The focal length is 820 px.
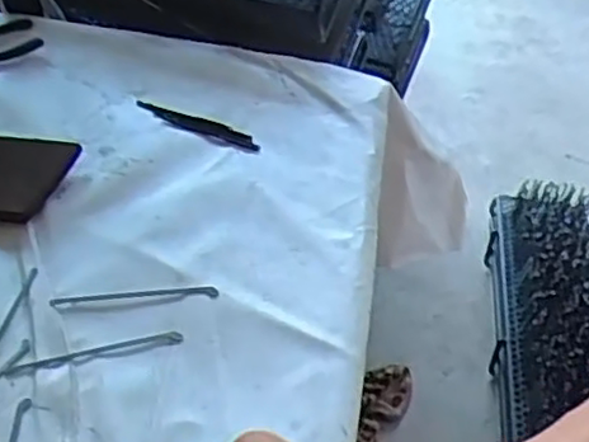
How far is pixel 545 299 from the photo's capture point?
1.133 m

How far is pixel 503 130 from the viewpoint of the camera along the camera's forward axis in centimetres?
164.9

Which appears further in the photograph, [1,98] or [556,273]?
[556,273]

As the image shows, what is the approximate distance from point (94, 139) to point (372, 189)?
234mm

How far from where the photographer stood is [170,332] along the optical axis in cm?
53.4

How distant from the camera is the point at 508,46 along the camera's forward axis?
6.323 feet

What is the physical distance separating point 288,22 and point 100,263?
324mm

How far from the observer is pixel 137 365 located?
1.689ft

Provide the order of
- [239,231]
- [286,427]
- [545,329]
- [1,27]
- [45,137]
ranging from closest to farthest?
[286,427], [239,231], [45,137], [1,27], [545,329]

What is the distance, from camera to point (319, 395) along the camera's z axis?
1.631 feet

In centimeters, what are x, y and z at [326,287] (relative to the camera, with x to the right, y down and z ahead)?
(2.2, 4.6, 56.6)

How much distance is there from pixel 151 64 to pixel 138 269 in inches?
10.59

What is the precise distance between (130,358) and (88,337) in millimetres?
33

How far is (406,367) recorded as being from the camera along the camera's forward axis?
118.6 centimetres

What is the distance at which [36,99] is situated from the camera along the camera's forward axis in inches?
28.51

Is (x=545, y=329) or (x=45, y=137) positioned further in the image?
(x=545, y=329)

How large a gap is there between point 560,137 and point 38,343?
132.1 cm

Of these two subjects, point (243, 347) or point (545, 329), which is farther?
point (545, 329)

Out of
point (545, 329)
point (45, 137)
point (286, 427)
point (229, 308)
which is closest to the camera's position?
point (286, 427)

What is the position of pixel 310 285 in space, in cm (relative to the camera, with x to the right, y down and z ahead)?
(1.1, 4.4, 56.7)

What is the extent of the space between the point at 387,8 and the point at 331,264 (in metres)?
0.584

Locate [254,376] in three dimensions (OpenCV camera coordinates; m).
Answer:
(-0.025, 0.096, 0.509)

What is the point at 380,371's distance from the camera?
1.168m
